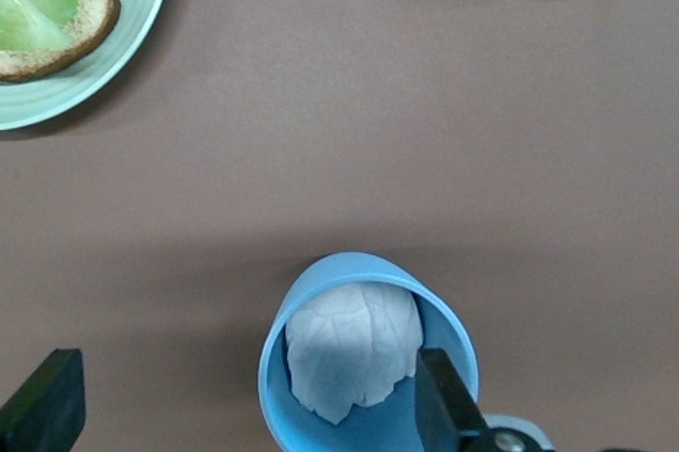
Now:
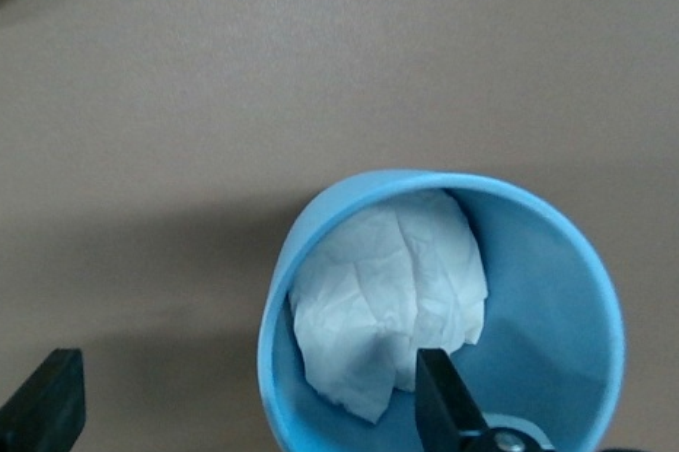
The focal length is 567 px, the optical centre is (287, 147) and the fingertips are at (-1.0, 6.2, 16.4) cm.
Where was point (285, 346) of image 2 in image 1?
[278, 368]
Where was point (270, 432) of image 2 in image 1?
[265, 422]
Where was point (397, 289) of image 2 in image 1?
[359, 336]
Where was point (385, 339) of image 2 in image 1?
[349, 369]
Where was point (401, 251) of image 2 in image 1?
[363, 310]
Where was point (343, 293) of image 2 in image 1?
[322, 336]
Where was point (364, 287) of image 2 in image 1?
[337, 333]
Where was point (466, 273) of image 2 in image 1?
[408, 327]
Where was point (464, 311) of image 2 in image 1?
[404, 354]
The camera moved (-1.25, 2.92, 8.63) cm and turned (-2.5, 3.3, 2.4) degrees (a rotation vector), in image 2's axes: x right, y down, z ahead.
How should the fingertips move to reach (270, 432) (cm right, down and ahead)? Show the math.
In image 1: (265, 422)
Lens distortion: too large to triangulate
Depth ≈ 22.3 cm
Right of the camera = (x - centre x) × depth / focal length = (270 - 287) × 22.3 / 567 = -0.7 cm
Down from the camera = (y - centre y) × depth / focal length = (432 - 147) × 22.3 / 567 = 11.2 cm
Offset = (right, down, depth) - fingertips = (-0.7, 11.2, 22.3) - (-1.0, 6.2, 16.4) = (0.3, 5.0, 5.9) cm
Would the fingertips close on that exact spot? no
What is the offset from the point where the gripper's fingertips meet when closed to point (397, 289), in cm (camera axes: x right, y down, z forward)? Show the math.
In image 1: (359, 336)
Lens distortion: small
Corrected for the turn = (359, 336) rotated by (2.5, -3.3, -2.4) degrees = (332, 305)
Shift in x = 332 - 397 = -65 px
Pixels from centre = 332 - 287 = 45 px
Depth = (focal length × move right - pixels from centre × move ahead) / shift = (567 × (-1.25) - 45 × 8.63) / (-65) = (-708.75 - 388.35) / (-65) = -1097.1 / (-65) = 16.9 cm
Right of the camera = (x - centre x) × depth / focal length = (397 - 287) × 16.9 / 567 = 3.3 cm
Down from the camera = (y - centre y) × depth / focal length = (289 - 147) × 16.9 / 567 = 4.2 cm
Offset = (right, down, depth) - fingertips = (3.3, 4.2, 16.9) - (-1.0, 6.2, 16.4) = (4.3, -2.0, 0.5) cm
Would the fingertips close on that exact spot? no
